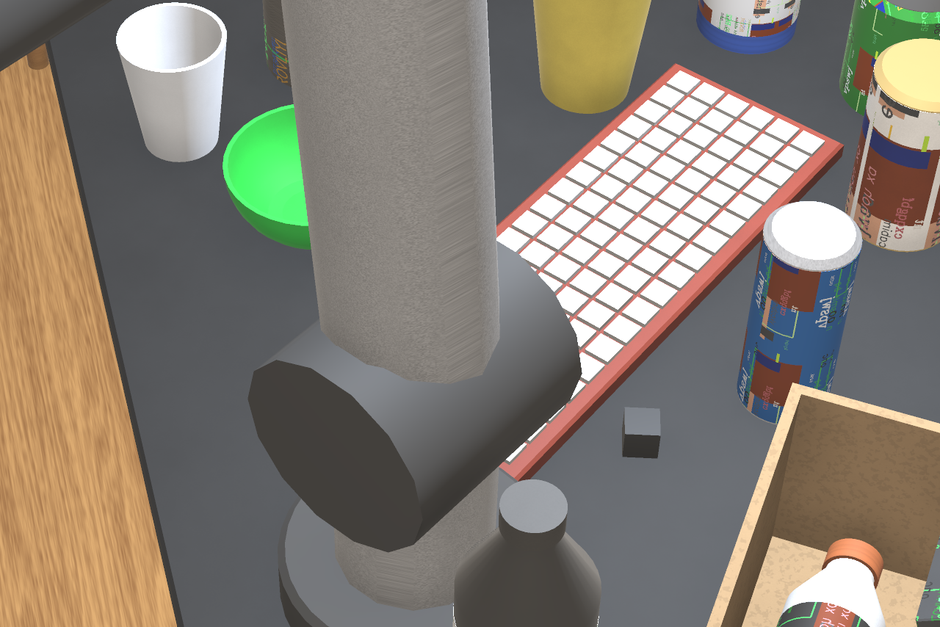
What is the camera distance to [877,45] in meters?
1.368

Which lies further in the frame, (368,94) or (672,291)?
(672,291)

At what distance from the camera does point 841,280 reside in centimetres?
114.7

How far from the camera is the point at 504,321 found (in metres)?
1.003

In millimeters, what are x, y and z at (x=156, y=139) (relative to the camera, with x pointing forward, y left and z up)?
(1361, 198, 110)

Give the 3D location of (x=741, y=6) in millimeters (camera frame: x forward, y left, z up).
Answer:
(1435, -181, 204)

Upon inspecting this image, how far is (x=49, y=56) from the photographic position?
1.461m

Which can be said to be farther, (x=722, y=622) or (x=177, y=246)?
(x=177, y=246)

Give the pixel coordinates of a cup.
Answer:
(180, 94)

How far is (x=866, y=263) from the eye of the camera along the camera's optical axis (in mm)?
1325

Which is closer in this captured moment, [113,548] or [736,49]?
[736,49]

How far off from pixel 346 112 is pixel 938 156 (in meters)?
0.515

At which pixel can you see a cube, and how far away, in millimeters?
(641, 432), 1200 millimeters

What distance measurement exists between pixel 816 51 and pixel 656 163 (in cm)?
17.9

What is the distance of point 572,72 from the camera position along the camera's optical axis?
4.551 feet

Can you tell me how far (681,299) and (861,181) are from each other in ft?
0.451

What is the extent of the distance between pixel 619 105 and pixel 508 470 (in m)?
0.334

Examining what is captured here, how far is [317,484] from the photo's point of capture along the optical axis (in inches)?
40.45

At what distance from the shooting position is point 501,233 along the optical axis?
1.316 m
